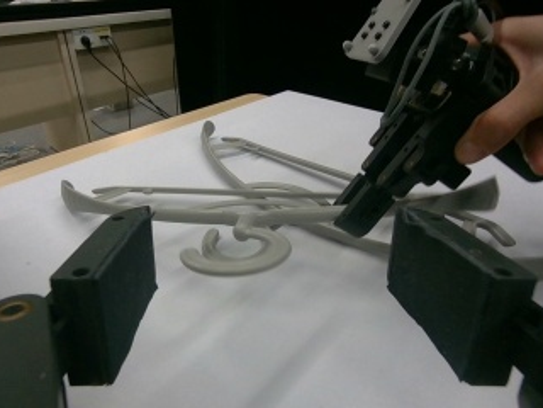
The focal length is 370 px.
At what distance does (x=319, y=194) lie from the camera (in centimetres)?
37.6

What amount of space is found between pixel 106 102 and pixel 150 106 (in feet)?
0.70

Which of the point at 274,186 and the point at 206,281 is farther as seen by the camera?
the point at 274,186

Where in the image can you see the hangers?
(240, 211)

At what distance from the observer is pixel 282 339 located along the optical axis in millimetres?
241

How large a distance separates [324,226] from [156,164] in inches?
9.18

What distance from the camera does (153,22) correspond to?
5.221ft

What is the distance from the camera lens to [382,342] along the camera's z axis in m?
0.24

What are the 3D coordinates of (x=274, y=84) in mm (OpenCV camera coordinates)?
(6, -435, 1338)

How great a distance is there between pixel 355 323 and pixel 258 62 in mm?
1254

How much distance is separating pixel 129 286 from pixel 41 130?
7.104 ft

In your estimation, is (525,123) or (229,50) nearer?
(525,123)

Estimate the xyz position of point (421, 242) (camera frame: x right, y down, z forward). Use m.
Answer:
(0.036, 0.009, 0.091)

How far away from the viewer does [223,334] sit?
242mm

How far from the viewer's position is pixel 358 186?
26.6 centimetres

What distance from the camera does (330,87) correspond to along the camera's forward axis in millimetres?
1170

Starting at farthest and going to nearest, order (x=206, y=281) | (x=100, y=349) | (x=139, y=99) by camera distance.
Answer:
(x=139, y=99), (x=206, y=281), (x=100, y=349)

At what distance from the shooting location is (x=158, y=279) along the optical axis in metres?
0.28
